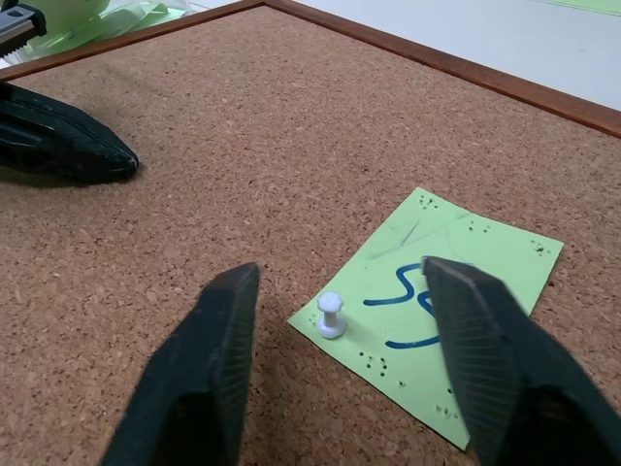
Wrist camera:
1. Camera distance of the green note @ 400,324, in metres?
0.107 metres
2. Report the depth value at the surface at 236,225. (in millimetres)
138 millimetres
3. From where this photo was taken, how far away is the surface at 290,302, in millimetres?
114 millimetres
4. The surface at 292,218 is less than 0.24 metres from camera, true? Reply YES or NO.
YES
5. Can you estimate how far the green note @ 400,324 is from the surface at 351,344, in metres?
0.015 metres
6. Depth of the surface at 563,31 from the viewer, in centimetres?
25.7 centimetres
